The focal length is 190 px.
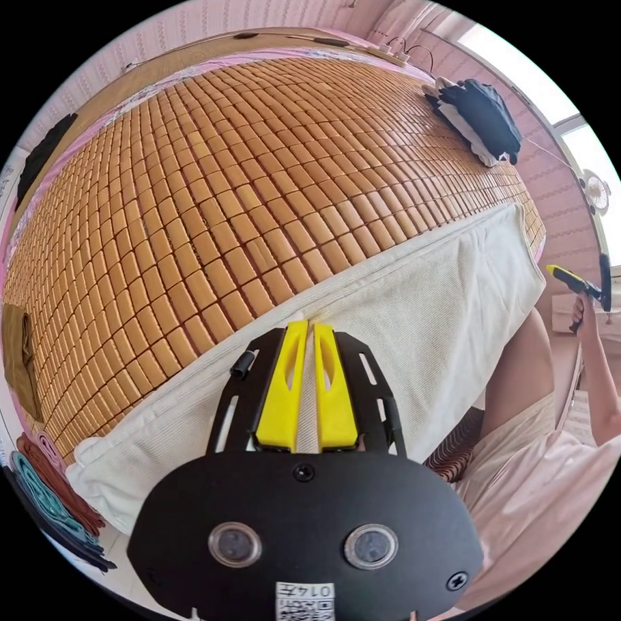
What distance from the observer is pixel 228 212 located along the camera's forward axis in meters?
0.200

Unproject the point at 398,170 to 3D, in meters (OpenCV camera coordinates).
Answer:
(0.142, -0.229, 0.246)

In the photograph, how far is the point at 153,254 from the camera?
179 mm

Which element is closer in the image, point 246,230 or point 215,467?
point 215,467

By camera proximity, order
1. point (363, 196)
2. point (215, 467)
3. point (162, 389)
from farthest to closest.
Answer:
point (363, 196) → point (162, 389) → point (215, 467)

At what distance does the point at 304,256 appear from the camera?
211 millimetres

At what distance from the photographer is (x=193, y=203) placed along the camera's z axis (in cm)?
19.3

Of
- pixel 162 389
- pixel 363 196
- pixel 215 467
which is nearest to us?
pixel 215 467

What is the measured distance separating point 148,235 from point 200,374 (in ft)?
0.606

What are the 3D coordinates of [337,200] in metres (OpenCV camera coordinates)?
(0.034, -0.143, 0.225)

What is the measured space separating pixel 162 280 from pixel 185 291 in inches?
1.37

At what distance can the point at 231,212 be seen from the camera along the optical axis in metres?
0.201

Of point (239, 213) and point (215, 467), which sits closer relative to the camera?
point (215, 467)

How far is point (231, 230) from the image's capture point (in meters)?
0.199

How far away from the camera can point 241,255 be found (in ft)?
0.650

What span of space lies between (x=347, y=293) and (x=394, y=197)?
0.173 metres

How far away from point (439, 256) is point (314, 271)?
0.187 m

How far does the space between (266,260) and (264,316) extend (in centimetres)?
6.1

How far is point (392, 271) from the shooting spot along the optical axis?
0.712 feet

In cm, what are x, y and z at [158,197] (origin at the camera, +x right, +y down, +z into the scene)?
(-20.3, -15.5, 18.3)

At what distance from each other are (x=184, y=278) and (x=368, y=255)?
216mm

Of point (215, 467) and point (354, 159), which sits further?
point (354, 159)

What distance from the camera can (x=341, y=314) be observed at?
199mm
